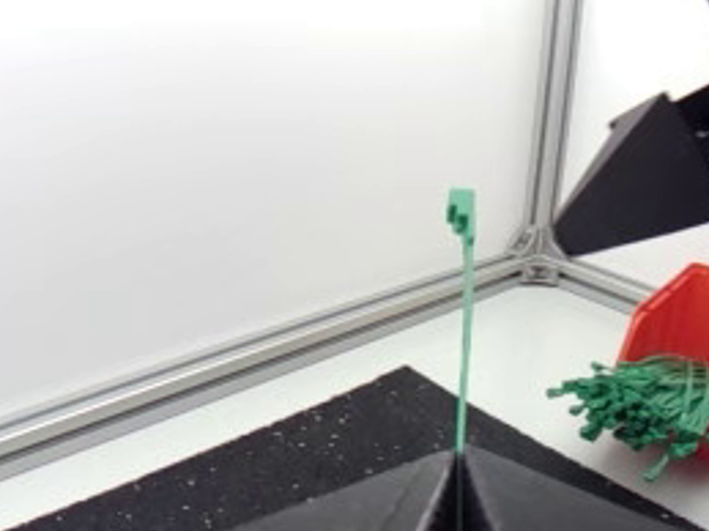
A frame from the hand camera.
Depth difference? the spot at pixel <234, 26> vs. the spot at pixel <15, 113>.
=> 10.3 cm.
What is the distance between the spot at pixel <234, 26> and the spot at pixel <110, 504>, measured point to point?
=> 43.0 cm.
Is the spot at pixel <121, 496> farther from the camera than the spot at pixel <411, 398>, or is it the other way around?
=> The spot at pixel <411, 398>.
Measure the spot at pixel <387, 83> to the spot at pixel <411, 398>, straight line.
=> 35.2 cm.
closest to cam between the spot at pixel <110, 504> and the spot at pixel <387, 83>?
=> The spot at pixel <110, 504>.
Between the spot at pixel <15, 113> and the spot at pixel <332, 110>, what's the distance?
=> 33.4 cm.
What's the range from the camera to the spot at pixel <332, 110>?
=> 65.7 cm.
